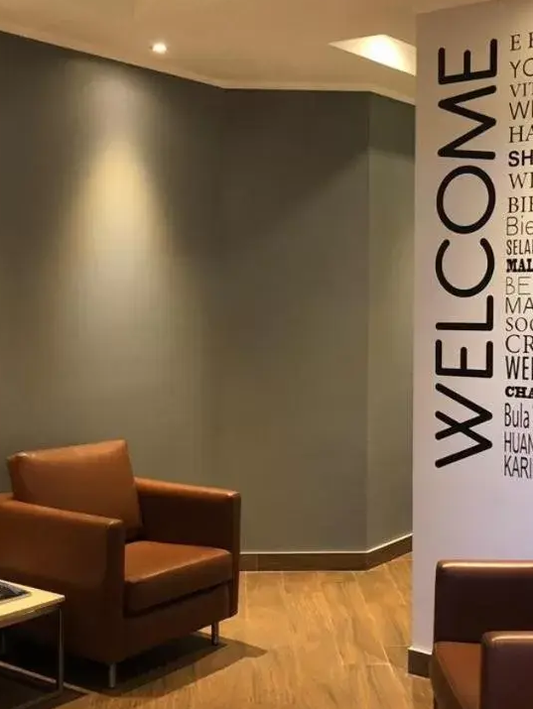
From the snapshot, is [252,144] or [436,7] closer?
[436,7]

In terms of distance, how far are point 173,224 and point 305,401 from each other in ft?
3.96

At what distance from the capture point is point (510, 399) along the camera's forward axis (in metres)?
3.78

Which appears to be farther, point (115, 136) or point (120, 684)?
point (115, 136)

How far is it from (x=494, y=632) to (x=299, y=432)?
112 inches

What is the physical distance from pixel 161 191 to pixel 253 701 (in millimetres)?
2593

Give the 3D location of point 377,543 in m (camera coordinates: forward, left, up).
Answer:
(5.71, -0.64, -1.08)

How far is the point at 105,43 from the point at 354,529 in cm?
287

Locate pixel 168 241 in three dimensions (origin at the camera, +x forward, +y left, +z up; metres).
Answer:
(5.26, 0.51, 0.59)

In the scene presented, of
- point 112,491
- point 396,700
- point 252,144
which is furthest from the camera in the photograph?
point 252,144

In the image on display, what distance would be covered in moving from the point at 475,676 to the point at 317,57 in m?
3.13

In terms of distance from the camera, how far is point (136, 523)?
15.2 feet

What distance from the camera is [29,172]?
4.58m

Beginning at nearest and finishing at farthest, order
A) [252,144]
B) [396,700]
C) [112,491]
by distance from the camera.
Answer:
1. [396,700]
2. [112,491]
3. [252,144]

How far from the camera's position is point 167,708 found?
380 cm

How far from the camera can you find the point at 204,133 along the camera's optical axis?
543cm

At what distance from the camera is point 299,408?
18.3ft

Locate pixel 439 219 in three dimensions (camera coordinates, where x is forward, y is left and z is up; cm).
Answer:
(394, -68, 53)

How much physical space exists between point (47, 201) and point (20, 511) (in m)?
1.42

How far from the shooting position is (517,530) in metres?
3.78

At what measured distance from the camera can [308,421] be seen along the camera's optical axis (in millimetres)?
5582

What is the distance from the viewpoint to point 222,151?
5540 millimetres
